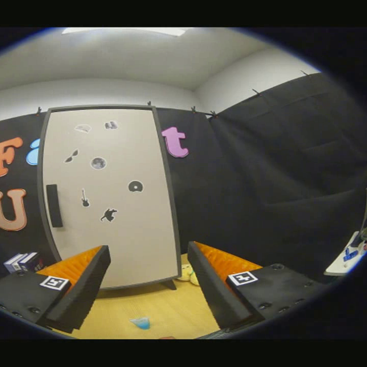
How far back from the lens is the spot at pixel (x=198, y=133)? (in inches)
48.9
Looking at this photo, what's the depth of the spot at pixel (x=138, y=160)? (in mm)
479
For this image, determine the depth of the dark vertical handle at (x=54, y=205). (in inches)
12.9
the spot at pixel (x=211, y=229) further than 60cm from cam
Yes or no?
Yes.
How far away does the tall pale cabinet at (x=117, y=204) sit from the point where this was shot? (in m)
0.425
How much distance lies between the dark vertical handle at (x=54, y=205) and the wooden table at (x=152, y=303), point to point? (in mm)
507
